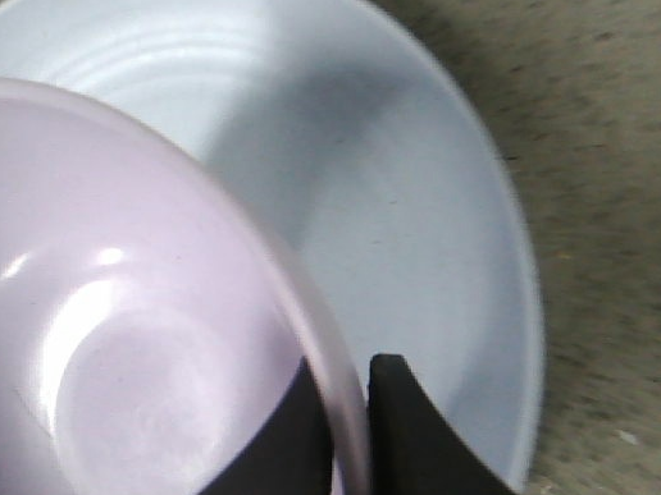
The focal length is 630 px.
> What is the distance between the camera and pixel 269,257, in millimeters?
That's 101 millimeters.
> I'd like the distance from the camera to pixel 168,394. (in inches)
The camera is 6.1 inches from pixel 168,394.
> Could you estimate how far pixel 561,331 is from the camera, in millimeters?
About 178 millimeters from the camera.
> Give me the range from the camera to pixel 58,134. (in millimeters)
Pixel 58,134 sits about 124 millimeters away.
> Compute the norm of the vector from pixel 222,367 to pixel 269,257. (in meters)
Around 0.057 meters, point to point.
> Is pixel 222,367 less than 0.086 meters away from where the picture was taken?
No
